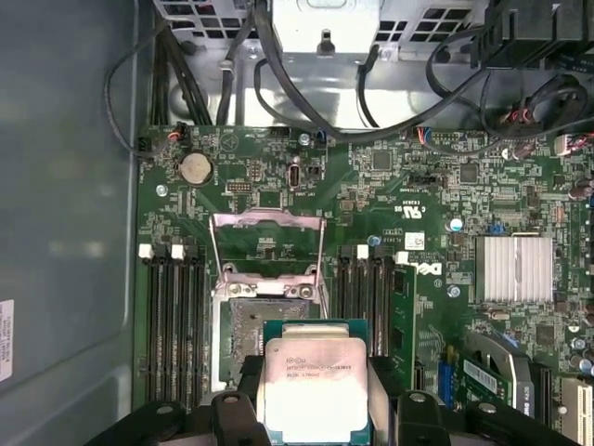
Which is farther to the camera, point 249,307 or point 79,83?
point 249,307

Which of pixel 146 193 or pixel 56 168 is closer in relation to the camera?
pixel 56 168

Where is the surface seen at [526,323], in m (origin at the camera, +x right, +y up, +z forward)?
(0.153, -0.064, 0.241)

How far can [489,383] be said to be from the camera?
0.609 ft

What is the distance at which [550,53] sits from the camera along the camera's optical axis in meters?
0.182

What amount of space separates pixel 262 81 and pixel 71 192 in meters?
0.147

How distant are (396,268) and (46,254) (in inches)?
7.31

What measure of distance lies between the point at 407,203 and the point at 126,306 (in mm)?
195

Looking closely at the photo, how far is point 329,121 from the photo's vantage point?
26.0cm

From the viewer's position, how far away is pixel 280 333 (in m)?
0.159

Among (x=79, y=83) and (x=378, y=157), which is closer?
(x=79, y=83)

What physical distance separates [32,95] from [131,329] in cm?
15.3

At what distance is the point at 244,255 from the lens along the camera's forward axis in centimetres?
24.4

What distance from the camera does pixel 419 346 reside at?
0.792ft

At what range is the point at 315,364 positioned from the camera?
0.510 feet

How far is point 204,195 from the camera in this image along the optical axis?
245 mm

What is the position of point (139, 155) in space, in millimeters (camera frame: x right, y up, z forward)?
(-98, 45, 231)
